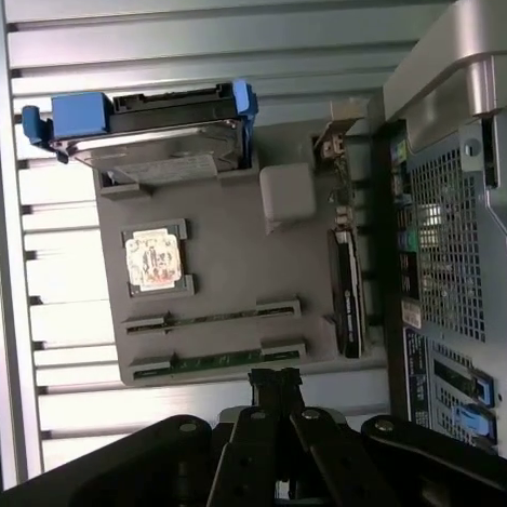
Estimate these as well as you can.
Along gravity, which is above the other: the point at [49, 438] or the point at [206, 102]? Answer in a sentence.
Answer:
The point at [206, 102] is higher.
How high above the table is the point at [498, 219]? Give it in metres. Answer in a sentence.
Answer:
Its height is 0.152 m.
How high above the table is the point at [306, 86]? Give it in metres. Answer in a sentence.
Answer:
It's 0.000 m up.
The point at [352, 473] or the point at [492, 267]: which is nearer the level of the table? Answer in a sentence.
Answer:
The point at [492, 267] is lower.
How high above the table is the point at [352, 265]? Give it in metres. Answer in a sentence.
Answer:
It's 0.076 m up.
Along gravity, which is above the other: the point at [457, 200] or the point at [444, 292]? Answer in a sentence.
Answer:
The point at [457, 200] is higher.
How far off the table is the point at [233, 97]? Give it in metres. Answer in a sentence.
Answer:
Its height is 0.152 m.
